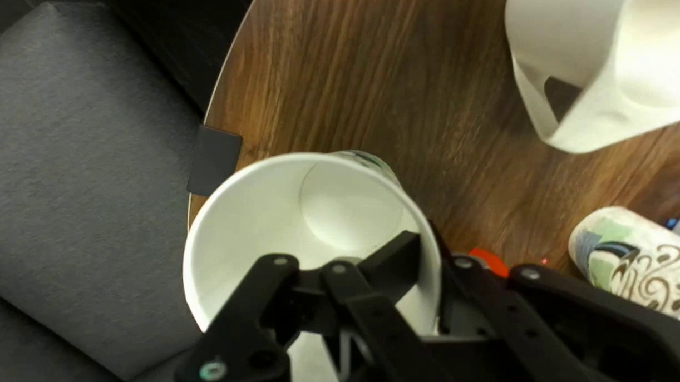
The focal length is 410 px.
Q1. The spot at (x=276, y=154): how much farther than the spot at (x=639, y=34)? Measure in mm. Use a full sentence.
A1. Along the optical axis, the spot at (x=276, y=154) is offset behind the spot at (x=639, y=34) by 101 millimetres.

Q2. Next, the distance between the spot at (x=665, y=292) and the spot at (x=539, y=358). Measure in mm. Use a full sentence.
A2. Between the spot at (x=665, y=292) and the spot at (x=539, y=358), the distance is 245 millimetres.

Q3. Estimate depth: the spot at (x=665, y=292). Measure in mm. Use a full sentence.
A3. The distance between the camera and the spot at (x=665, y=292) comes out to 257 millimetres.

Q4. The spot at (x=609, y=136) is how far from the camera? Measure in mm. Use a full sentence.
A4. Judging by eye, the spot at (x=609, y=136) is 203 millimetres from the camera.

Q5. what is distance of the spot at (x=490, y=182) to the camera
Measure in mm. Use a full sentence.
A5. The z-distance from the camera to the spot at (x=490, y=182) is 316 millimetres.

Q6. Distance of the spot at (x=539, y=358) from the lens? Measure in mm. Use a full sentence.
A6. The camera is separated from the spot at (x=539, y=358) by 80 millimetres.

